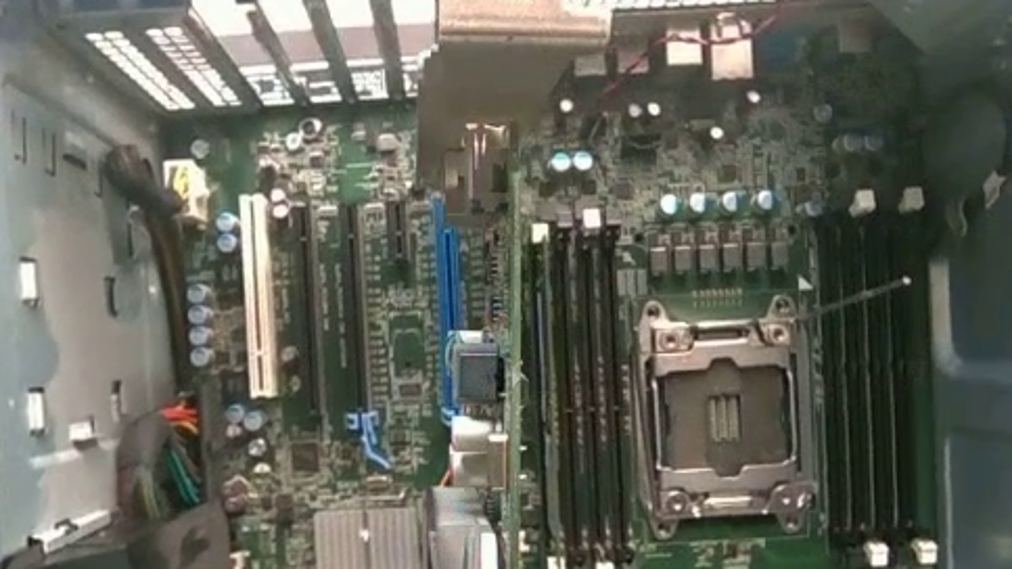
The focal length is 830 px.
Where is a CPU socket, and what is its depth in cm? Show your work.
Location: (726, 427)
Edge pixels: (720, 321), (729, 516)
Apparent size = sqrt((729 - 720)^2 + (516 - 321)^2) = 195 px
True size ≈ 8.4 cm
Distance = focal length * true size / apparent size = 830 * 8.4 / 195 = 35.8 cm
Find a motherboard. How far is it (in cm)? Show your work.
Location: (716, 358)
Edge pixels: (219, 434), (925, 375)
Apparent size = sqrt((925 - 219)^2 + (434 - 375)^2) = 708 px
True size ≈ 30.7 cm
Distance = focal length * true size / apparent size = 830 * 30.7 / 708 = 36.0 cm
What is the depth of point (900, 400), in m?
0.354
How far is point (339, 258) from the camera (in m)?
0.359
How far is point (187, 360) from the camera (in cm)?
35.8
